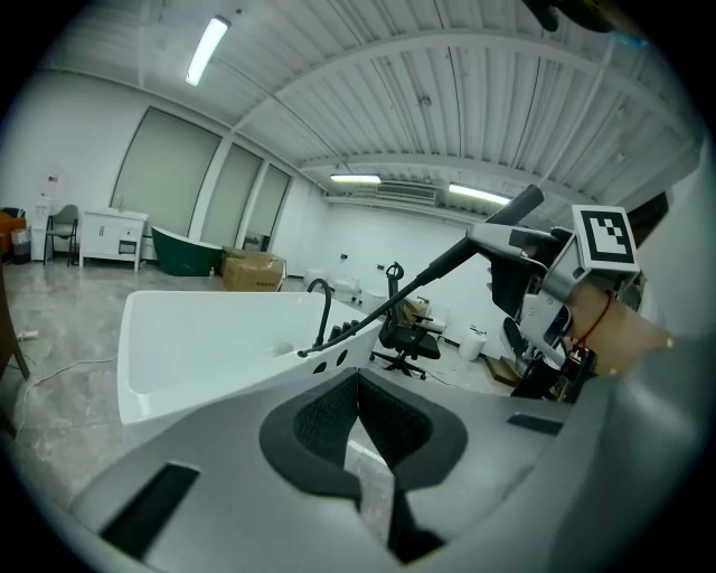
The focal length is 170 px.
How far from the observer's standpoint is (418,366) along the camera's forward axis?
2.08 meters

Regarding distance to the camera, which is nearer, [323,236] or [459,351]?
[459,351]

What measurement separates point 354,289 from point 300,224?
2.31 metres

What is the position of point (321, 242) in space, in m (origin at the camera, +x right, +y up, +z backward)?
(-1.104, 1.353, -5.056)

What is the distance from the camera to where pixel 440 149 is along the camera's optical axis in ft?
6.33

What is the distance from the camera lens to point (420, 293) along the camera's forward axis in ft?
12.11

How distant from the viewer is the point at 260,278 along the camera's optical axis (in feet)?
7.83

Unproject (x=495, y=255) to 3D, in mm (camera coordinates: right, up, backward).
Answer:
(158, 35, -161)

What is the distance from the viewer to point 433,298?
11.645 feet

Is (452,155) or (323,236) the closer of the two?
(452,155)

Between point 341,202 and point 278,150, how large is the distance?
2.08 m

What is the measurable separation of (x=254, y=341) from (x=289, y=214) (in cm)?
379.3

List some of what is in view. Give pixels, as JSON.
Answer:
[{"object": "bathtub", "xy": [200, 336]}]

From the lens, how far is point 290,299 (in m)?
1.33

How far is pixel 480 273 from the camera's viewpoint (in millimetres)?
3097

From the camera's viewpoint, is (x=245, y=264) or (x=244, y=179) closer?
(x=245, y=264)

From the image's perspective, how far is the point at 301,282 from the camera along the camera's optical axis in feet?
14.93

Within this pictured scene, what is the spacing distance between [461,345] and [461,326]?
1.560 ft
